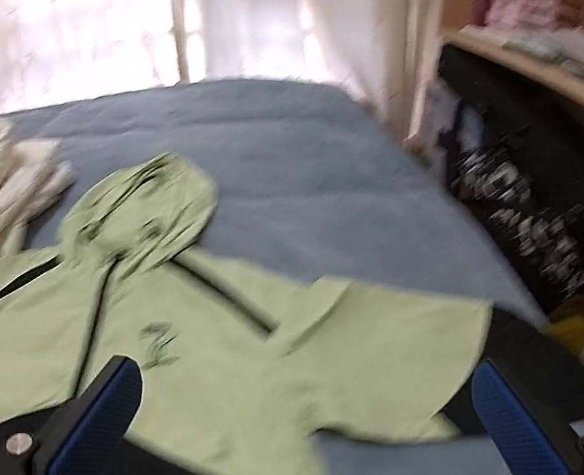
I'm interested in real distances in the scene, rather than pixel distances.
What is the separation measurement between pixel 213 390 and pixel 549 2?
1.079 metres

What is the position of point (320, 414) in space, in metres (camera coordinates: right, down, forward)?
(0.025, 0.165, 0.342)

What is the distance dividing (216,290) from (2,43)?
1.394 meters

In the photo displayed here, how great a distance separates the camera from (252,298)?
48.9 centimetres

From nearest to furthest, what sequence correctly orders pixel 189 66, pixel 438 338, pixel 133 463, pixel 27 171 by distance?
pixel 133 463 < pixel 438 338 < pixel 27 171 < pixel 189 66

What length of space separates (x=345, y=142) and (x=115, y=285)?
0.581m

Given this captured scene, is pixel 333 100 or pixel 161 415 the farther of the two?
pixel 333 100

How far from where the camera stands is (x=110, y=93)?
1.280m

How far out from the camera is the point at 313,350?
41.3 centimetres

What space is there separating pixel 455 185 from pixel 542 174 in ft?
0.952

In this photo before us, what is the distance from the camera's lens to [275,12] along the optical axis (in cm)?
115.9

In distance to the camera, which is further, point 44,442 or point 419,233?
point 419,233

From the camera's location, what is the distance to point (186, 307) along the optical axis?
0.473 m

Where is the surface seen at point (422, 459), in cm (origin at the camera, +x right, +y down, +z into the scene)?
(11.8, 20.4, 30.8)

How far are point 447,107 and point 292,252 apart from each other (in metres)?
0.873

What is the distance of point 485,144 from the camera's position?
96.9 cm

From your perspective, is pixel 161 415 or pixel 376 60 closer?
pixel 161 415

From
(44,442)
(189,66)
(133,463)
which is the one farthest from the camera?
(189,66)

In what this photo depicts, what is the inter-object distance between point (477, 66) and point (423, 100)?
15.55 inches

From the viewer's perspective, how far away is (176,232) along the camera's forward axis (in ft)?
1.894

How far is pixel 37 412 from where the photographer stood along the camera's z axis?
0.331 m

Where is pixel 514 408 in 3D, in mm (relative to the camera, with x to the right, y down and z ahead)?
(54, 42, 78)

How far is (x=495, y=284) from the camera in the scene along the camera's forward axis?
50.6cm
